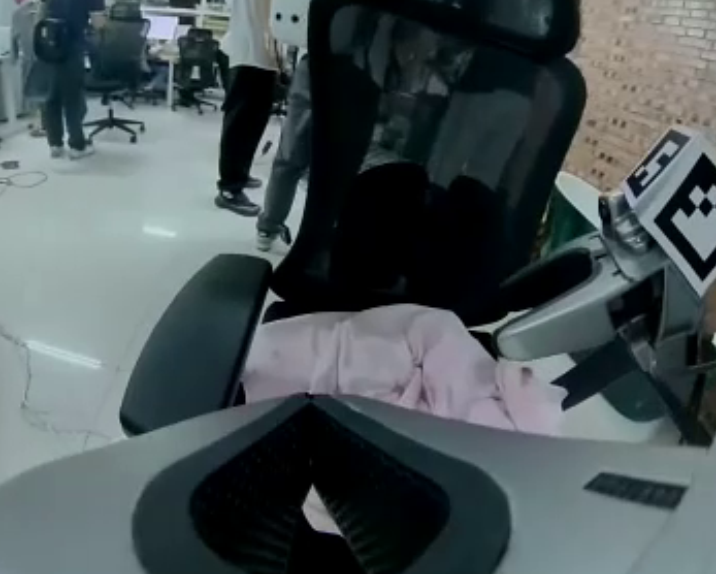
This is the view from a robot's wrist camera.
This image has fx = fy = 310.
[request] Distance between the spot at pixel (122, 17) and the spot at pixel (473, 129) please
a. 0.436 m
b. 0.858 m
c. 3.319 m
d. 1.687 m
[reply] c.
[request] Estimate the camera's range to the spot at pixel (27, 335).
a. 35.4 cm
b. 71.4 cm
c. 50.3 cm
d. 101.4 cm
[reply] b.
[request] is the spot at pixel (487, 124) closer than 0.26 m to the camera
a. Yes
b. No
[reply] b.
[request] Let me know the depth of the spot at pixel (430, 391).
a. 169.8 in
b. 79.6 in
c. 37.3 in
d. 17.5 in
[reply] d.
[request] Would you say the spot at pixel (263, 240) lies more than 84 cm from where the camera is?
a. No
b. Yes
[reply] b.
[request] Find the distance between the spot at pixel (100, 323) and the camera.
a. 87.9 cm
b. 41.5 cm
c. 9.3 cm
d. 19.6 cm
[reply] a.
